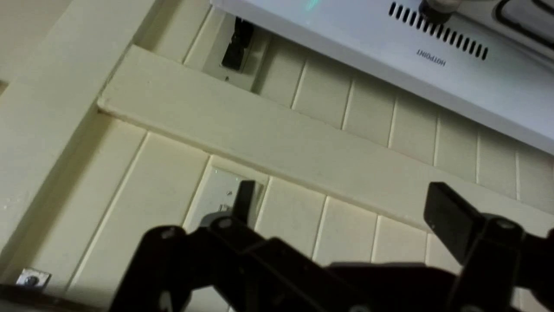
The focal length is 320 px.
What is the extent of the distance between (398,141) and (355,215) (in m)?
0.163

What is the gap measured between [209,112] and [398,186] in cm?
28.8

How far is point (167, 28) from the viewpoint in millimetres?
483

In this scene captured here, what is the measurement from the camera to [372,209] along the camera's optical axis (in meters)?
0.446

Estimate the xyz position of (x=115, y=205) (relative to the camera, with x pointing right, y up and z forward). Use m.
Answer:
(-0.194, -0.057, 0.374)

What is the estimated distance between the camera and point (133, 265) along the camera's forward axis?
9.3 cm

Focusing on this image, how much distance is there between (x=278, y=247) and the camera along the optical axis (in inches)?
3.73

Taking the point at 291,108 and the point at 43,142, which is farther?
the point at 291,108

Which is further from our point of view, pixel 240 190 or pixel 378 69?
pixel 378 69

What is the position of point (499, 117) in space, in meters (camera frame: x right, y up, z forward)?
(0.309, 0.057, 0.449)

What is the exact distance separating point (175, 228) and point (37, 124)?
0.360 m

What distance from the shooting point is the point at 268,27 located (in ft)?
1.374

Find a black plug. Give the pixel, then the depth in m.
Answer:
(237, 46), 0.473 m

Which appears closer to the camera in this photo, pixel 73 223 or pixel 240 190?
pixel 240 190

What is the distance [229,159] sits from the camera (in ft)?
1.384

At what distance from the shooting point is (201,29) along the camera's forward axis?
1.628 feet

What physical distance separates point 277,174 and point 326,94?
17.7 cm

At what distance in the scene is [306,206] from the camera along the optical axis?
43.2 cm
